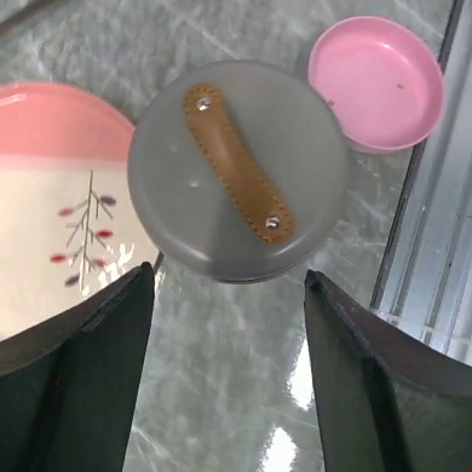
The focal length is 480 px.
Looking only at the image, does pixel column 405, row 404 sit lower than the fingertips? Yes.
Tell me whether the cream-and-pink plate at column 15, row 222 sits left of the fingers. yes
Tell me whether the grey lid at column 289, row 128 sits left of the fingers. no
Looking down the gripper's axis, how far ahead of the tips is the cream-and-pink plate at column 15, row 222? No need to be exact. Still 6 inches.
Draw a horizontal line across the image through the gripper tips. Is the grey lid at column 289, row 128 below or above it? The grey lid at column 289, row 128 appears above the gripper tips in the image.
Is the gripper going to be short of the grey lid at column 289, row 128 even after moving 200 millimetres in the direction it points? no
